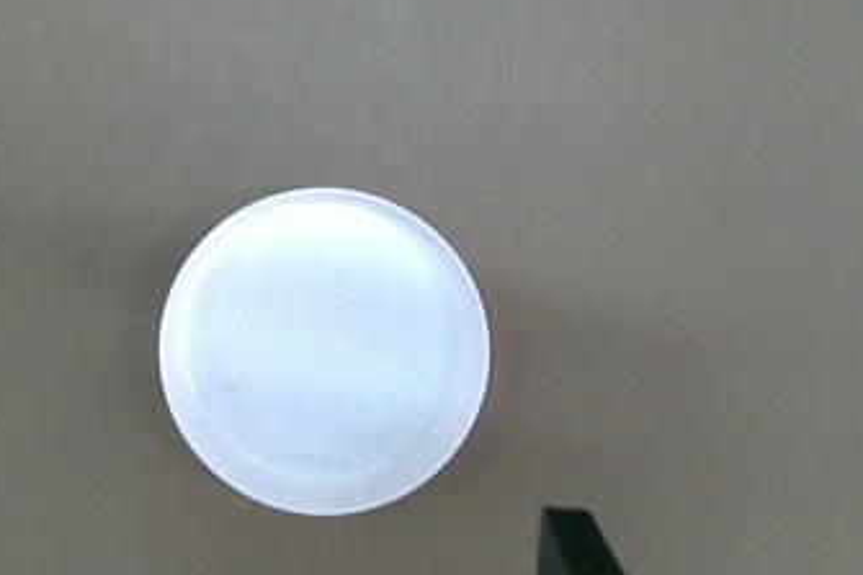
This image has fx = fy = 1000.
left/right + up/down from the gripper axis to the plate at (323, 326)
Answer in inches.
0.6 in right, 3.0 in down.
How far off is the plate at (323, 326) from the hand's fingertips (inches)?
About 15.8 in.
